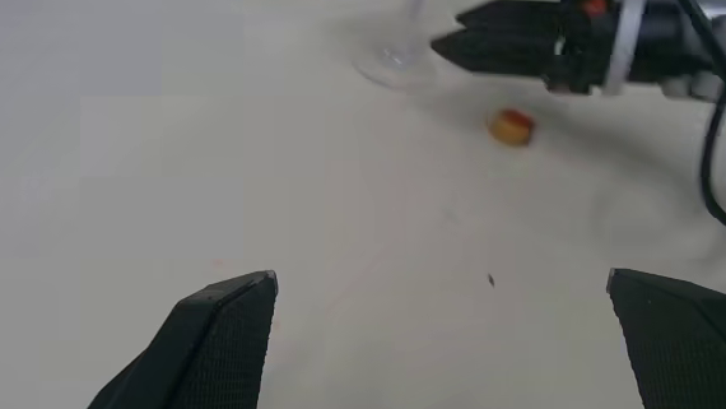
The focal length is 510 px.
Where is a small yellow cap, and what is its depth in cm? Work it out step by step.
Location: (512, 126)
Opposite edges: (491, 117), (531, 137)
Size in pixels = √((531 - 491)² + (137 - 117)²) = 45 px
True size ≈ 3.0 cm
Depth = focal length × true size / size in pixels = 510 × 3.0 / 45 = 34.0 cm
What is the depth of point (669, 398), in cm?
8.2
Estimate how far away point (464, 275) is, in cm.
24.9
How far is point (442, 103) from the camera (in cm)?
35.6
